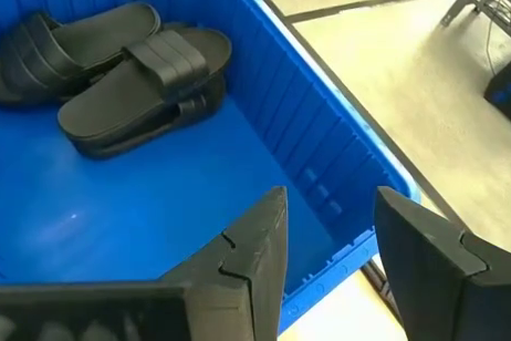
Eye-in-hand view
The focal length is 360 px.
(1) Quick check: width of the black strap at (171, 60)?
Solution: 9.9 centimeters
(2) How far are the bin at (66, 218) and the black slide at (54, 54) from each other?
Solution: 22.3 centimeters
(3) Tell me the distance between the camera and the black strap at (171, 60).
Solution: 51.2 centimeters
